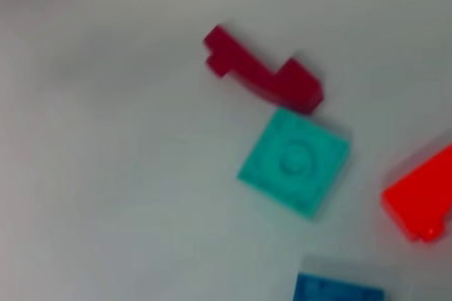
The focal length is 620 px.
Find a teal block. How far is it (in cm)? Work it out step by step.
Pixel: (297, 158)
Edges: (258, 140), (332, 182)
Apparent size = sqrt((332 - 258)^2 + (182 - 140)^2) = 85 px
True size: about 3.2 cm
Distance = focal length * true size / apparent size = 620 * 3.2 / 85 = 23.3 cm
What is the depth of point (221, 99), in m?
0.25
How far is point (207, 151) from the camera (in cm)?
24.6
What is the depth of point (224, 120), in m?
0.25
